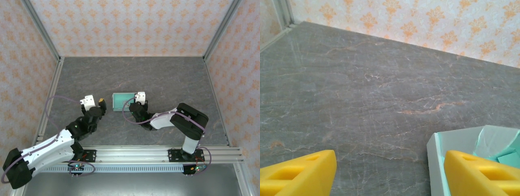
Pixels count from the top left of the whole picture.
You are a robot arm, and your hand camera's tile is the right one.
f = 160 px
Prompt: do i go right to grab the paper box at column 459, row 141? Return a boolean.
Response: True

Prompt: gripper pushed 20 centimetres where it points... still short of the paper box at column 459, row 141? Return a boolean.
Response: False

